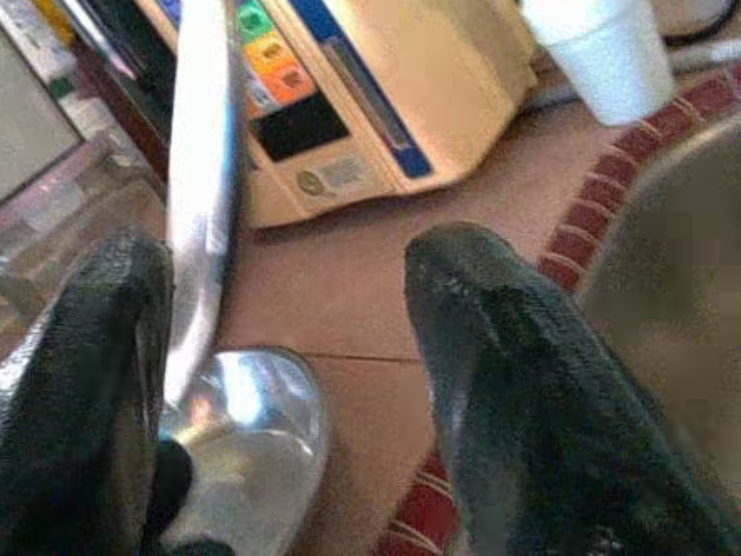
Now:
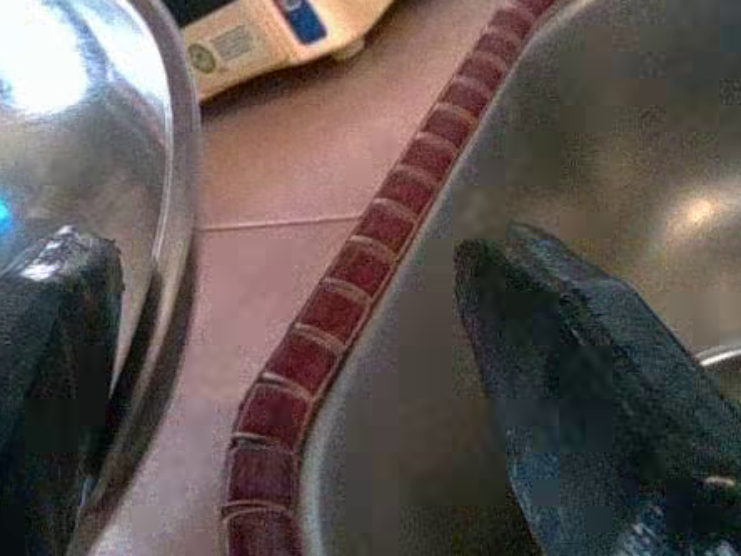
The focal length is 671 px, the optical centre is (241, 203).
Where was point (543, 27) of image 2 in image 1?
[646, 172]
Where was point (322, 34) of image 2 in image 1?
[429, 170]
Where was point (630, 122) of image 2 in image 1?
[739, 264]
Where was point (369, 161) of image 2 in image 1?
hidden
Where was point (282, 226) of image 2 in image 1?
[397, 362]
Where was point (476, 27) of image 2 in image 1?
[578, 169]
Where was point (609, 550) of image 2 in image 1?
on the gripper
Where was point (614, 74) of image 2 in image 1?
[722, 218]
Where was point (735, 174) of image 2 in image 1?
out of view
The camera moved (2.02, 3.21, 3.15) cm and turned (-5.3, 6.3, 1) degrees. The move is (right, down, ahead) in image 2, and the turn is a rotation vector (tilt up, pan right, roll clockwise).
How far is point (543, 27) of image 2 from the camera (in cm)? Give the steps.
In image 1: (646, 172)
Lens distortion: small
Corrected for the turn = (646, 172) rotated by (5.3, -6.3, -1) degrees = (553, 107)
Shift in y = 107 − 27 = 80 px
Pixels from centre = 107 − 203 = -96 px
Depth = (focal length × move down − pixels from centre × move ahead) ÷ shift = (671 × 3.21 − (-96) × 3.15) ÷ 80 = (2153.91 − (-302.4)) ÷ 80 = 2456.31 ÷ 80 = 30.7 cm
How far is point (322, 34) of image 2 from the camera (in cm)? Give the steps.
In image 1: (429, 170)
Lens distortion: small
Corrected for the turn = (429, 170) rotated by (5.3, -6.3, -1) degrees = (352, 106)
Shift in y = 106 − 34 = 72 px
Pixels from centre = 106 − 203 = -97 px
Depth = (focal length × move down − pixels from centre × move ahead) ÷ shift = (671 × 3.21 − (-97) × 3.15) ÷ 72 = (2153.91 − (-305.55)) ÷ 72 = 2459.46 ÷ 72 = 34.2 cm
